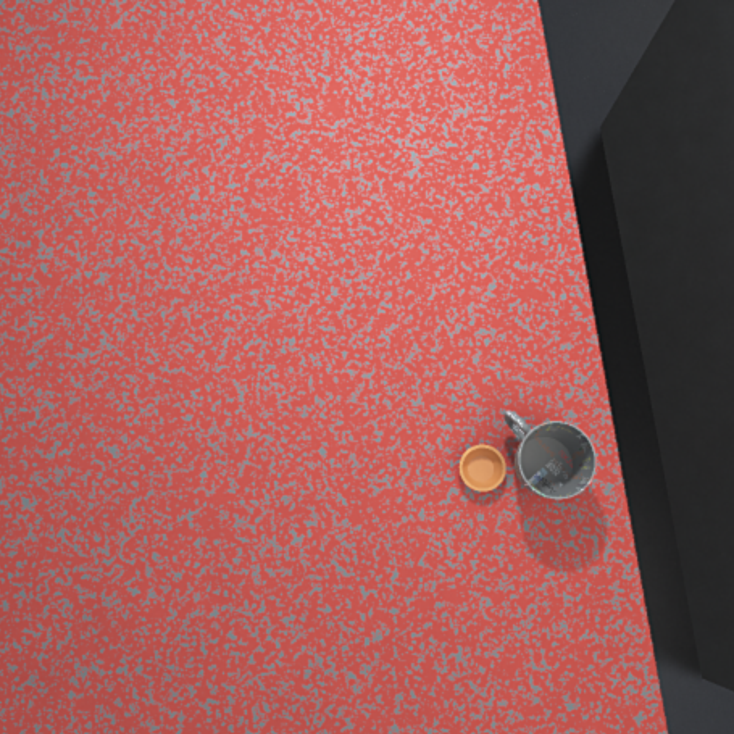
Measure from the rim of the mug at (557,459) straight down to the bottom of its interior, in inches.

roughly 3 inches

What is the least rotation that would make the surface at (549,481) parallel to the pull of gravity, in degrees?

roughly 89°

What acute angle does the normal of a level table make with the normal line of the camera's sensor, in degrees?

roughly 11°

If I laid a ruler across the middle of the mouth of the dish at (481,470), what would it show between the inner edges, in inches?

roughly 2 inches

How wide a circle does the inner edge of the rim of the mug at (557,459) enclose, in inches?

roughly 3 inches

